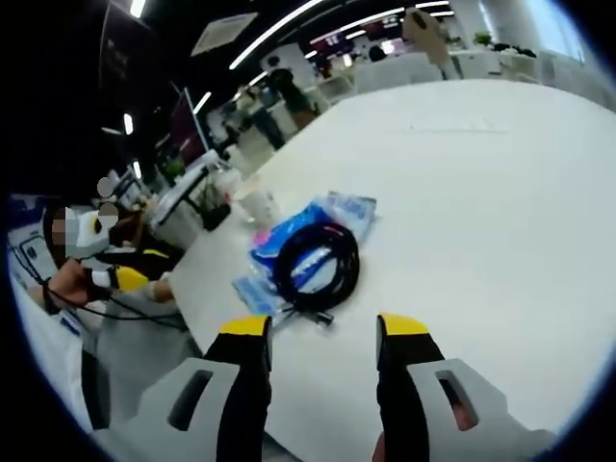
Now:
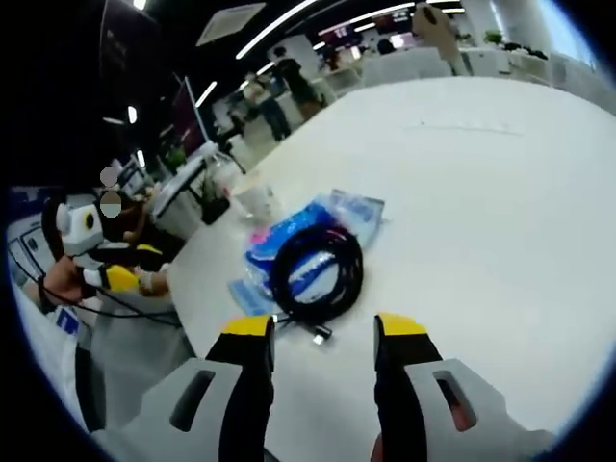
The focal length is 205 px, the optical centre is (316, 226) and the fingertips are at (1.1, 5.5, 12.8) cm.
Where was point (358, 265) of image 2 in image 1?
[355, 258]
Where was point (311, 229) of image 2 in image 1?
[310, 227]
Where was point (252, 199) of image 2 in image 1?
[254, 203]
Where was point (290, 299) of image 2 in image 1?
[293, 291]
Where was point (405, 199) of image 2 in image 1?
[396, 198]
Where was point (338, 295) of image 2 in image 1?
[337, 285]
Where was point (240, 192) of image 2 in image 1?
[242, 196]
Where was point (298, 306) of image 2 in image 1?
[301, 296]
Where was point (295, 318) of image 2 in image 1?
[299, 308]
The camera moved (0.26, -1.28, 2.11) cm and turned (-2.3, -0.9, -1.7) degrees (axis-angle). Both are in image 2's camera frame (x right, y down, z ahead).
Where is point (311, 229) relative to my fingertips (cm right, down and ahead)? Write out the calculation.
Same point in image 1: (310, 227)
Lens distortion: small
Corrected for the turn = (310, 227) rotated by (2.3, 0.9, 1.7) degrees = (313, 219)
Disparity in y = 219 - 229 = -10 px
Pixels from centre = 219 - 226 = -7 px
Depth = (focal length * move down - pixels from centre * move ahead) / disparity = (205 * (-1.28) - (-7) * 2.11) / (-10) = (-262.4 - (-14.77)) / (-10) = -247.63 / (-10) = 24.8 cm
Right of the camera = (x - centre x) * depth / focal length = (311 - 316) * 24.8 / 205 = -0.6 cm
Down from the camera = (y - centre y) * depth / focal length = (229 - 226) * 24.8 / 205 = 0.4 cm
From the fingertips = (right, down, depth) - fingertips = (-0.6, 0.4, 24.8) - (1.1, 5.5, 12.8) = (-1.7, -5.1, 12.0) cm
Between the fingers? no
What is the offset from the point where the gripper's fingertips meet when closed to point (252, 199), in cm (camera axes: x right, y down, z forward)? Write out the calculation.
Same point in image 1: (254, 203)
Lens distortion: small
Corrected for the turn = (254, 203) rotated by (2.3, 0.9, 1.7) degrees = (258, 193)
Disparity in x = 258 - 252 = 6 px, too small to triangulate
Estimated depth: about 31.6 cm
Right of the camera: about -10.3 cm
Down from the camera: about -4.3 cm
From the fingertips = (right, down, depth) - fingertips = (-10.3, -4.3, 31.6) - (1.1, 5.5, 12.8) = (-11.4, -9.8, 18.8) cm
Between the fingers? no
